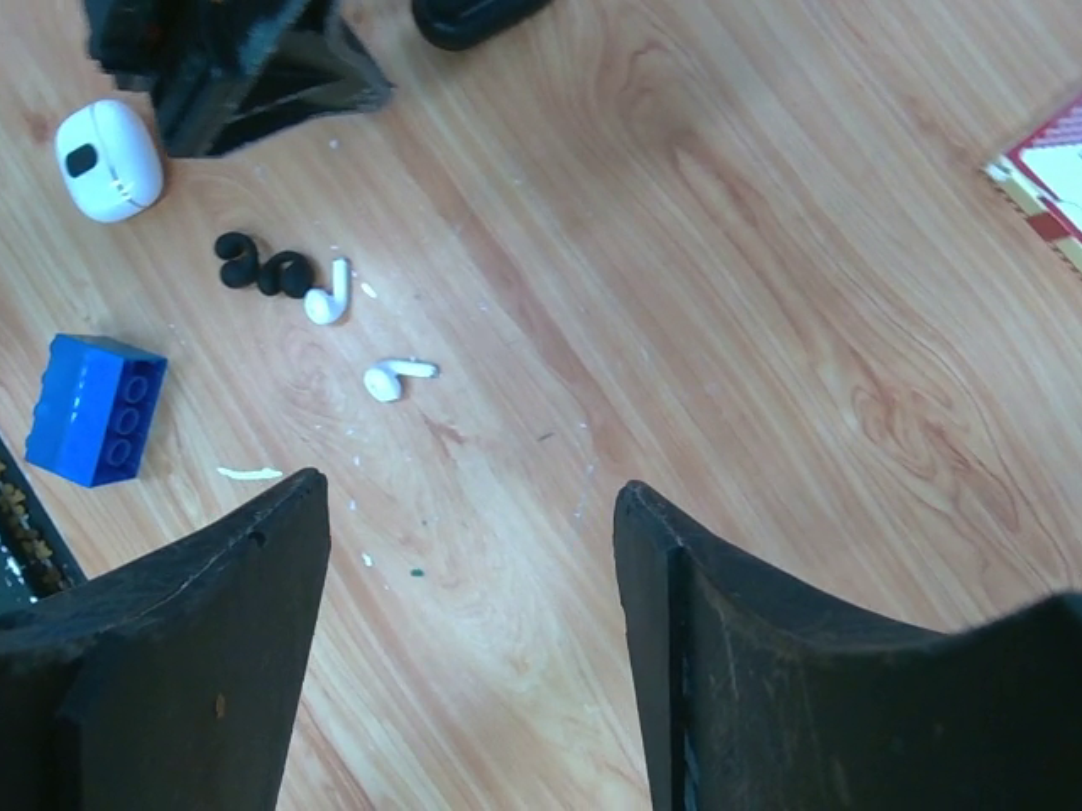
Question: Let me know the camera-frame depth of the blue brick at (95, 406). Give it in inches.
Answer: 13.0 inches

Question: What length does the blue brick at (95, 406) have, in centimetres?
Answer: 6.8 centimetres

